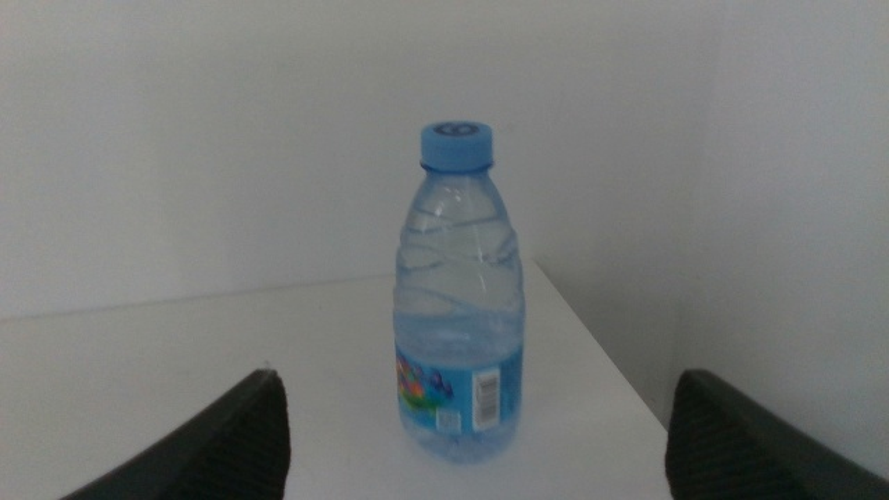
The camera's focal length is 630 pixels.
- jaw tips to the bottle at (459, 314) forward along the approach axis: 5.7in
